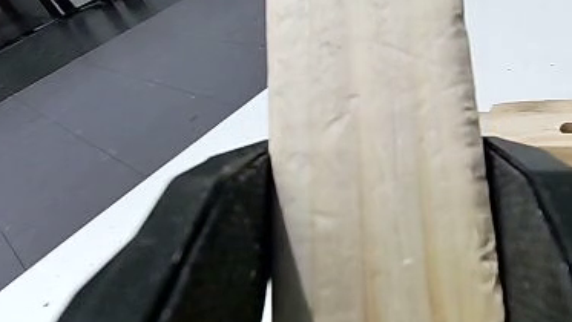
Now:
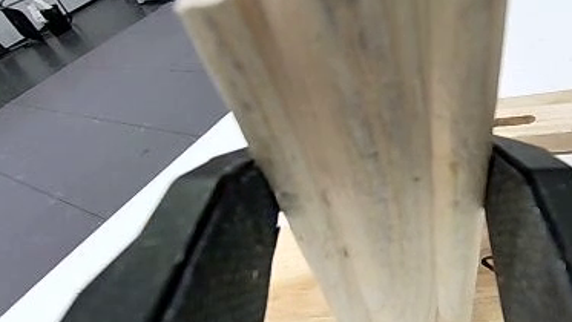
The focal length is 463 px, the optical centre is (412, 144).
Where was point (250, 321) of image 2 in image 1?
on the gripper
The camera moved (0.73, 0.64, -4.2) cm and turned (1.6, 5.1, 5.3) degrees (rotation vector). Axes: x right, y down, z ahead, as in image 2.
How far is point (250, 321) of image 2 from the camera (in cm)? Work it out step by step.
In image 1: it moves with the camera, so can't triangulate
Depth ≈ 7.8 cm
